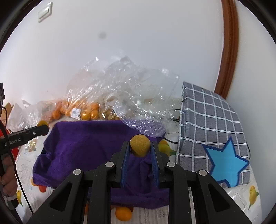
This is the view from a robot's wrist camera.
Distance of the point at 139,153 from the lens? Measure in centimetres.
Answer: That's 11.4 centimetres.
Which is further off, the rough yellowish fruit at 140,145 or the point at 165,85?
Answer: The point at 165,85, by depth.
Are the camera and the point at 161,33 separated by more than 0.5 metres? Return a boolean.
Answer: False
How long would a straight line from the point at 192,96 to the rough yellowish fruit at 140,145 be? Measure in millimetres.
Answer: approx 268 millimetres
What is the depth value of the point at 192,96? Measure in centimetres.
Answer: Depth: 30.2 centimetres.
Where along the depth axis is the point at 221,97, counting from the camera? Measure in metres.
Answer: Estimated at 0.314 metres.
